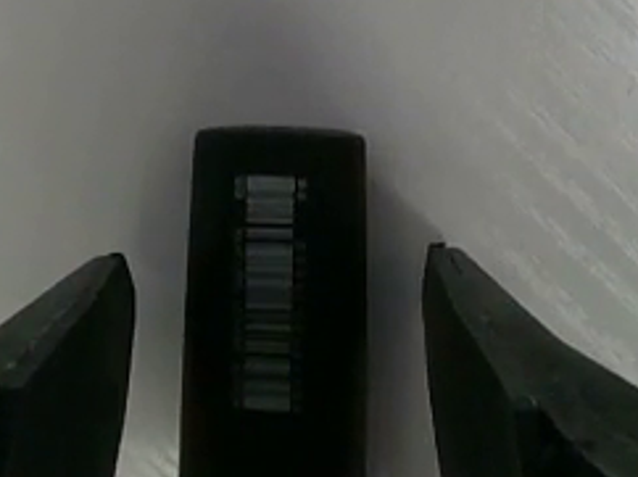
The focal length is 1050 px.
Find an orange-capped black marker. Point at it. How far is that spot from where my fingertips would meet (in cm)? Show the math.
Where the fingertips would meet: pixel (277, 271), depth ≈ 14.9 cm
Orange-capped black marker: pixel (270, 475), depth ≈ 13.5 cm
Forward = object depth - fingertip depth = 13.5 - 14.9 = -1.4 cm
Right of the fingertips ≈ 0.0 cm
Down from the fingertips ≈ 2.5 cm
Distance = sqrt(forward^2 + right^2 + down^2) = sqrt((-1.4)^2 + 0.0^2 + 2.5^2) = 2.9 cm
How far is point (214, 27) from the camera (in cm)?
14.9
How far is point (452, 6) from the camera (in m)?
0.144
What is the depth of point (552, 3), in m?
0.143
